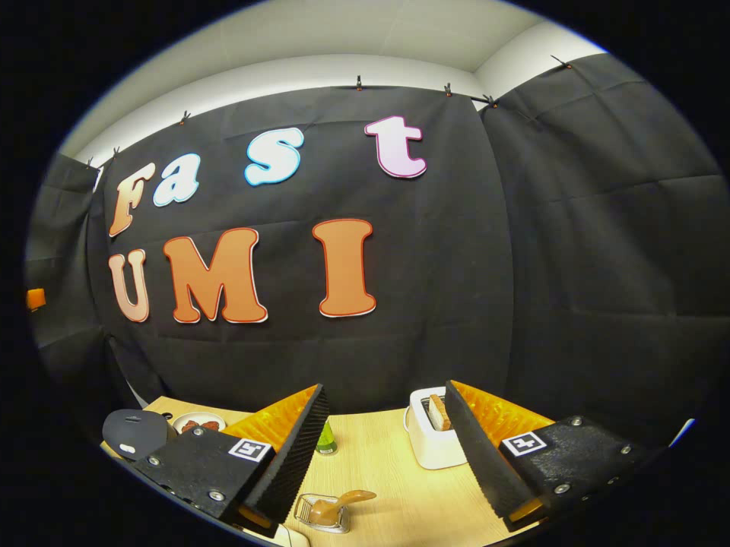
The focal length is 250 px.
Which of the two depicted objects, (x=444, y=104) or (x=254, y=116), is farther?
(x=444, y=104)

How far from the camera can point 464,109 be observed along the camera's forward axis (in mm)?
727

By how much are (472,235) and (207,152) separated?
979mm

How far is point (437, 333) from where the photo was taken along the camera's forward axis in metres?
0.689

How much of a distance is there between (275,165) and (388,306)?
0.592 metres

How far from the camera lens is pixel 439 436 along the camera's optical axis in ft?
1.062

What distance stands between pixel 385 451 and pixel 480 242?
742 mm

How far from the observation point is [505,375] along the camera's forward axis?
70.1 cm

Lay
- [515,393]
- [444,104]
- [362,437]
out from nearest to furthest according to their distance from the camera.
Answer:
[362,437], [515,393], [444,104]

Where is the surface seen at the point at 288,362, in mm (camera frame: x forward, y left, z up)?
(666, 236, -305)

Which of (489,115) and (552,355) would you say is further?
(489,115)

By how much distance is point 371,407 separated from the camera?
0.682 m

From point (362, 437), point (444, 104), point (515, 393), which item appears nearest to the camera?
point (362, 437)

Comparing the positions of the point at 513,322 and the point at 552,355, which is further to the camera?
the point at 513,322

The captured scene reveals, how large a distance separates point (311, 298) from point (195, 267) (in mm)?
401

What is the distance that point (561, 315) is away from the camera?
51.7 cm

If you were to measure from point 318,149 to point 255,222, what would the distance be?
0.320 meters

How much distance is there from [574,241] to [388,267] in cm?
55.2

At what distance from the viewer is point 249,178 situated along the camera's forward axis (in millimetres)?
631

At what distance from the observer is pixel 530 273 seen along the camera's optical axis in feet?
2.090

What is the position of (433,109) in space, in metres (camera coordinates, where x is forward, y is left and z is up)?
(0.706, -0.252, 0.728)

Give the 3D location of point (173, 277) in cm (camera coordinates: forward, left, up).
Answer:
(62.6, 64.3, -1.1)

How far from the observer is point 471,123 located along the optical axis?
0.725m
